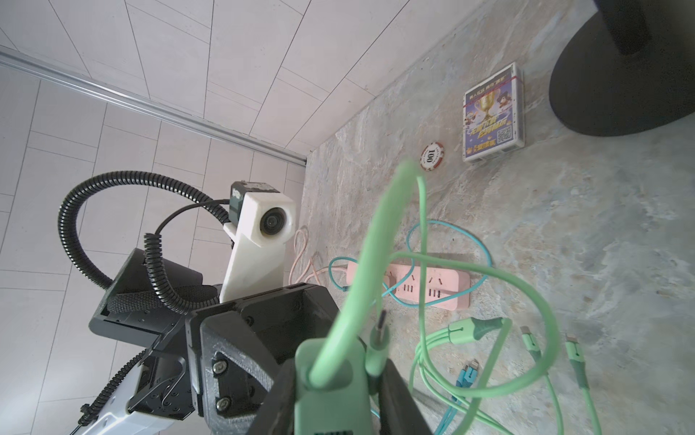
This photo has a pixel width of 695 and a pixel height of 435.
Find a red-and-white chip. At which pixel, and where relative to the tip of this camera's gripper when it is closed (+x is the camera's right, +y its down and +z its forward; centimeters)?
(433, 156), offset (14.7, -15.7, 27.7)

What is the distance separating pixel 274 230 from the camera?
19.9 centimetres

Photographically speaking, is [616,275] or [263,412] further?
[616,275]

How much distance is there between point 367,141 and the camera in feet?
1.79

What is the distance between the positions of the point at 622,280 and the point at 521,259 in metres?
0.07

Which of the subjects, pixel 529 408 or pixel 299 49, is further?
pixel 299 49

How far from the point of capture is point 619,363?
186mm

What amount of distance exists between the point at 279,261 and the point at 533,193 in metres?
0.27

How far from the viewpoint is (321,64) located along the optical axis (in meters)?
0.50

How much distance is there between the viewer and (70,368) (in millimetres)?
599

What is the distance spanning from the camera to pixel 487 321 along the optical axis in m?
0.27

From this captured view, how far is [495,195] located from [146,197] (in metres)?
0.84

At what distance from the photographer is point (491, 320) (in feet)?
0.85

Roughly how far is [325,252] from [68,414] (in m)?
0.73

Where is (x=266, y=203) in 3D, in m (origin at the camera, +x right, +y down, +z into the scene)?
(-0.053, -0.019, 0.183)

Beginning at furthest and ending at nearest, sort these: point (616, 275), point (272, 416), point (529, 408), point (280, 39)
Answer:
point (280, 39)
point (529, 408)
point (616, 275)
point (272, 416)

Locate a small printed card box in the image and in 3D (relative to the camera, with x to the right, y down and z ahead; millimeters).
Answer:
(492, 113), at (182, -128, 283)

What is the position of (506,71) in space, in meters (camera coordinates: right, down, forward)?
(0.193, -0.168, 0.276)

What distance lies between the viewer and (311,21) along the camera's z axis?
41.9cm
